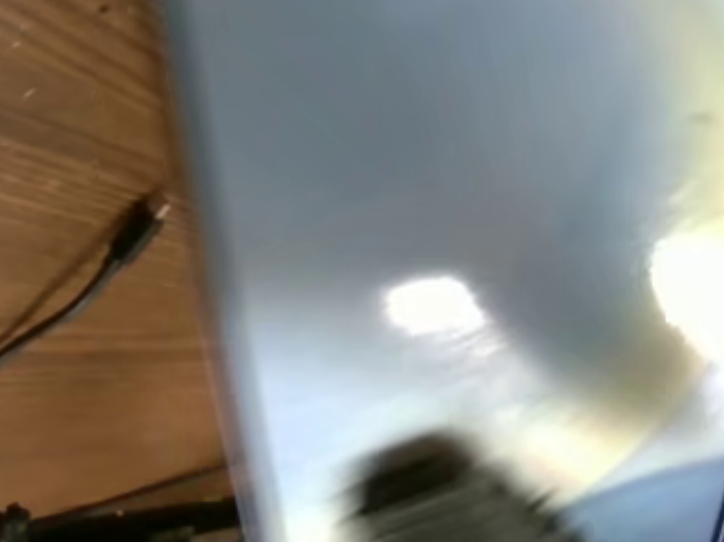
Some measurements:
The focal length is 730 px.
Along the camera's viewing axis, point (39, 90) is 0.20 m out.
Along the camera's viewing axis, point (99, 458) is 0.42 m out.
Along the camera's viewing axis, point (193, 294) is 0.33 m out.
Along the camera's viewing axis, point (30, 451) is 0.37 m out.
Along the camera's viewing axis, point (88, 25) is 0.19 m out.
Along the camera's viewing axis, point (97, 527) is 0.48 m out.
